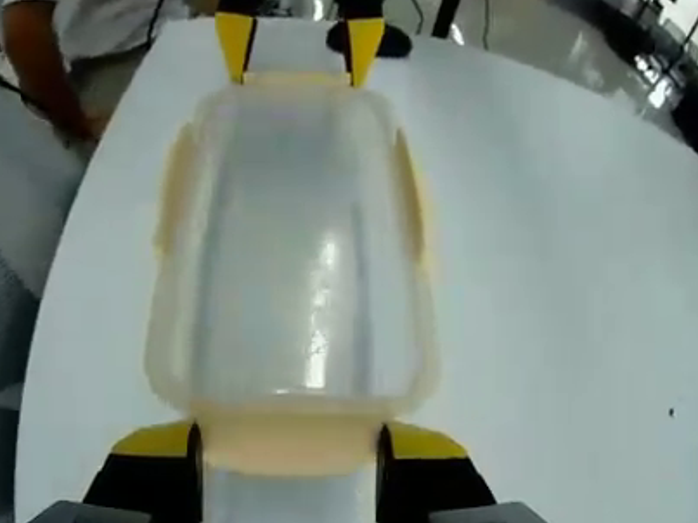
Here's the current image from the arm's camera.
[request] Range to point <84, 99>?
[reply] approx. 57.2 cm
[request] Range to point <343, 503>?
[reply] approx. 18.8 cm
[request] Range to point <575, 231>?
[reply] approx. 31.9 cm
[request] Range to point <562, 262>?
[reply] approx. 29.7 cm
